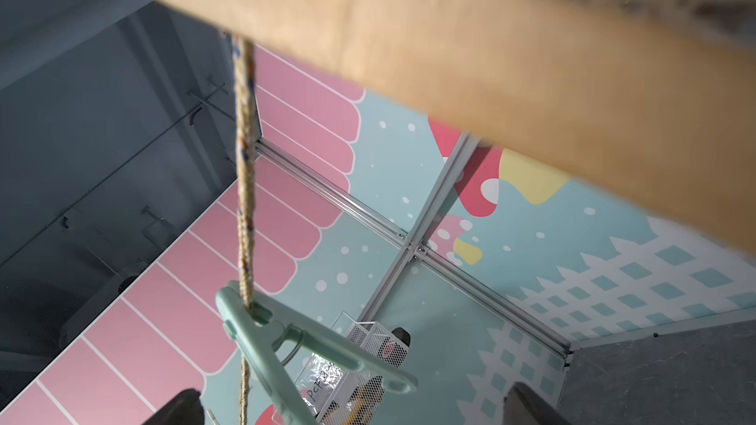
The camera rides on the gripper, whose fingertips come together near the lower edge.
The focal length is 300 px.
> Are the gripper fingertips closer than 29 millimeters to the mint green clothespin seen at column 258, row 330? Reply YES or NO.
NO
